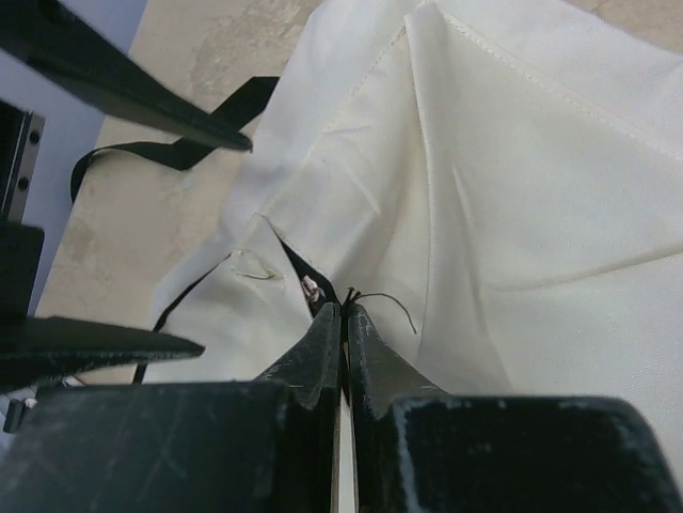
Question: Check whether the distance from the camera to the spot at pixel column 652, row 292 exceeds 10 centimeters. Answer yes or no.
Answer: yes

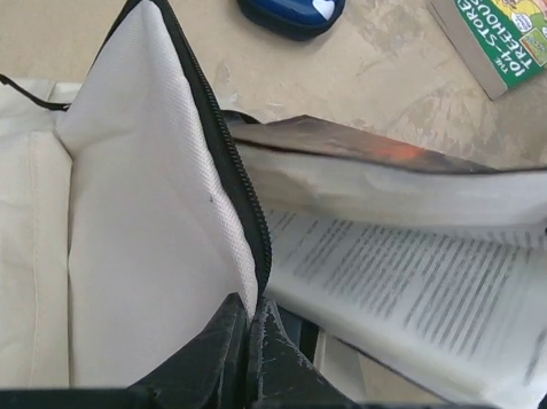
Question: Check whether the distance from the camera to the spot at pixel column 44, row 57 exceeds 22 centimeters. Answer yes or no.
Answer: yes

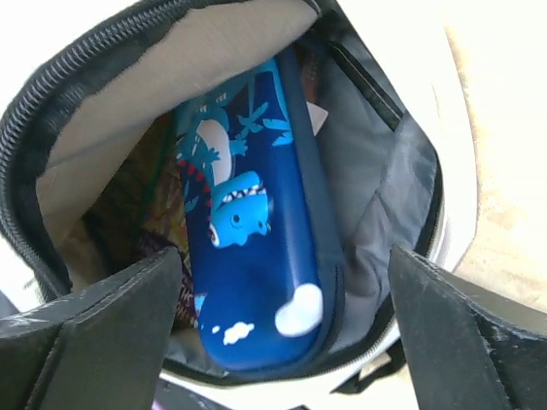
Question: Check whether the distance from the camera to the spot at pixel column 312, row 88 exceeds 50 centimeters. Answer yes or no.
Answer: no

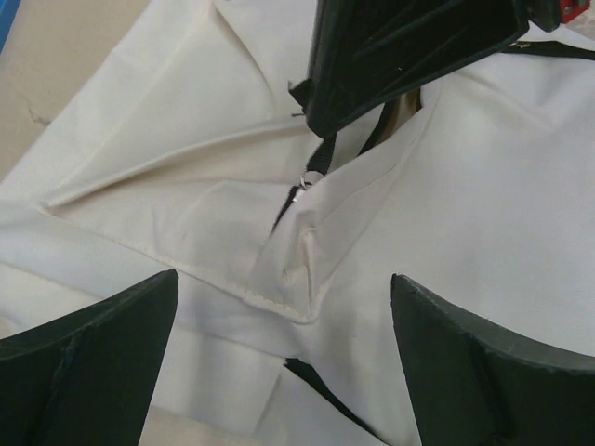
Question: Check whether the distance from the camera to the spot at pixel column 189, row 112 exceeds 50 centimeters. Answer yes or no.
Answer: no

